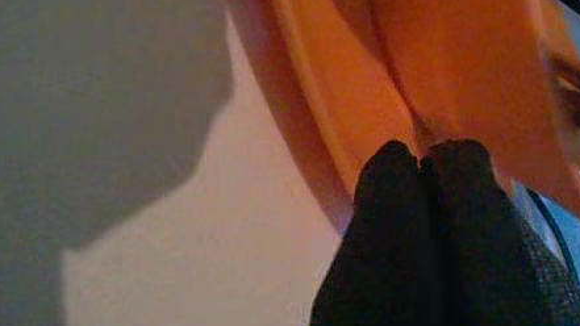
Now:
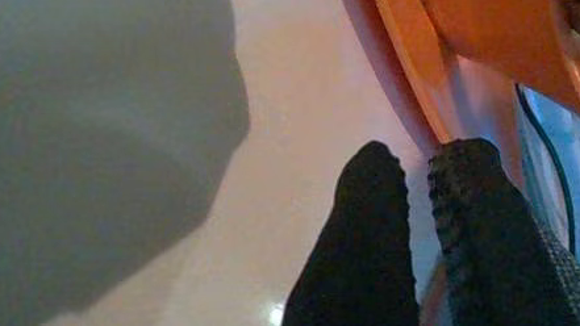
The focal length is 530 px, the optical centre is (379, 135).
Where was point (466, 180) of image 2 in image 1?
on the gripper
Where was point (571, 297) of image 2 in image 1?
on the gripper
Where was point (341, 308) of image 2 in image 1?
on the gripper
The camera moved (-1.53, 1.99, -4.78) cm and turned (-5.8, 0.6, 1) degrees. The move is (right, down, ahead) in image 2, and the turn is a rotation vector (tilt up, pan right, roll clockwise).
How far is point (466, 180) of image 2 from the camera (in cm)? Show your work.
Match in image 1: it moves with the camera, so can't triangulate
Estimated depth: about 8.2 cm
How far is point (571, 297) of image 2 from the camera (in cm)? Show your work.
Match in image 1: it moves with the camera, so can't triangulate
Estimated depth: about 6.4 cm
